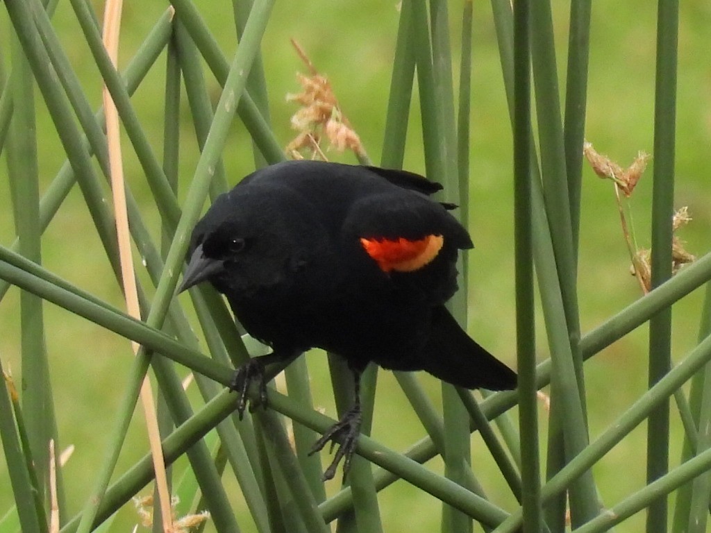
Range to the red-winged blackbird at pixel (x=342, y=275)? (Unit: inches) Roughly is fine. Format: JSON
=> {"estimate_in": 32}
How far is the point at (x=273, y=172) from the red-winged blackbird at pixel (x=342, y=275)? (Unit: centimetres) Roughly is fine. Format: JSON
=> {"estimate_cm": 6}
